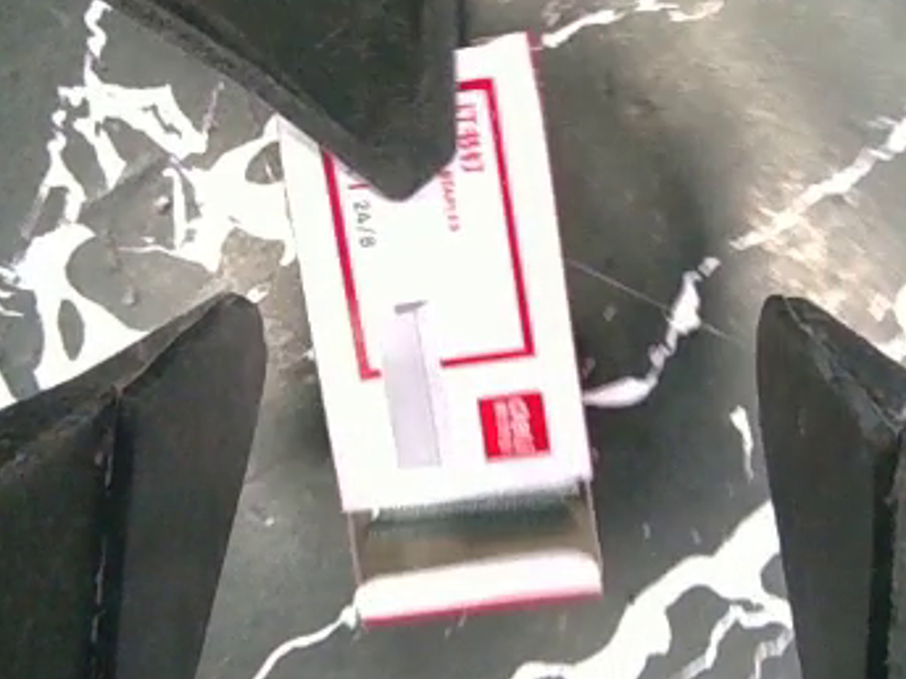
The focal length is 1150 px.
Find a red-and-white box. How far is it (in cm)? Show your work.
Position in the image: (433, 267)
Endpoints: (315, 349), (568, 313)
Size in pixels = sqrt((568 - 315)^2 + (349 - 313)^2) = 256 px
Real size ≈ 3.9 cm
Distance = focal length * real size / size in pixels = 1150 * 3.9 / 256 = 17.5 cm
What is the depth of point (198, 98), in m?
0.18
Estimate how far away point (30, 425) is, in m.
0.10
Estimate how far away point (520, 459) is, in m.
0.18
